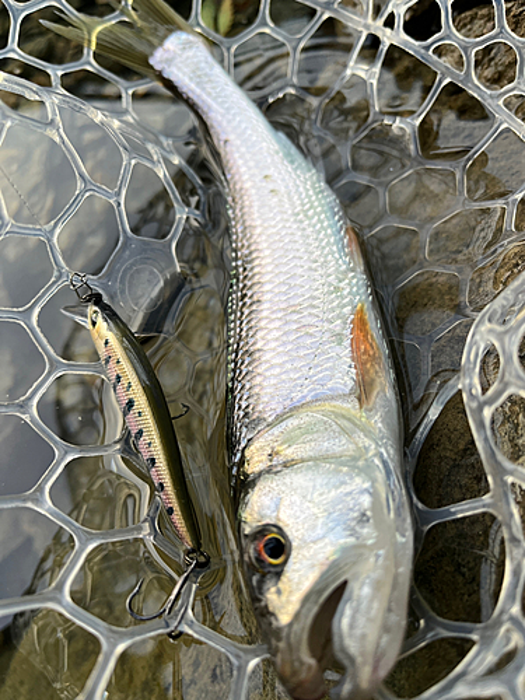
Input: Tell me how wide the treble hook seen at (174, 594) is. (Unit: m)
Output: Around 0.011 metres, I'd say.
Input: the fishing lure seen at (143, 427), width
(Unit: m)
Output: About 0.009 metres, judging by the image.
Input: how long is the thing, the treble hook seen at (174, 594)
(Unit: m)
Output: Estimated 0.020 metres.
